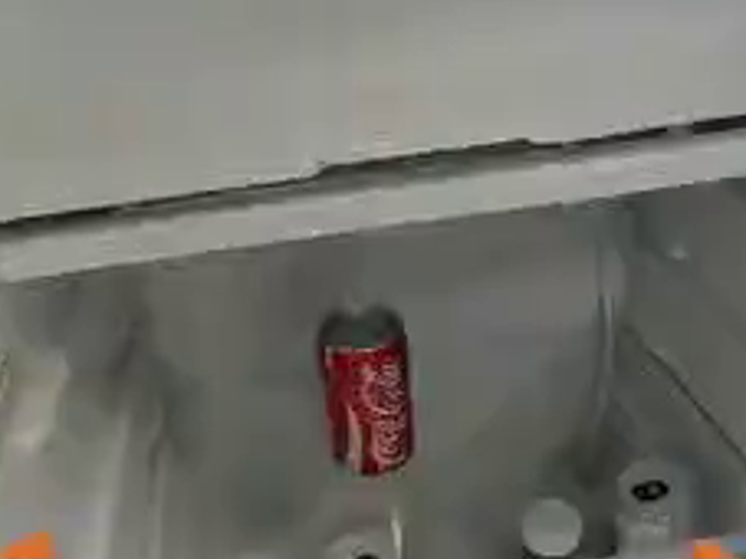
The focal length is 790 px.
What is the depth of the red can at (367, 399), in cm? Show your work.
Actual size: about 11.3 cm
Opposite edges: (359, 312), (375, 475)
Size in pixels = sqrt((375 - 359)^2 + (475 - 312)^2) = 164 px
Distance = focal length * actual size / size in pixels = 790 * 11.3 / 164 = 54.4 cm
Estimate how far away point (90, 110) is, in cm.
25.7
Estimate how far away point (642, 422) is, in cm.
64.1
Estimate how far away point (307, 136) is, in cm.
27.8
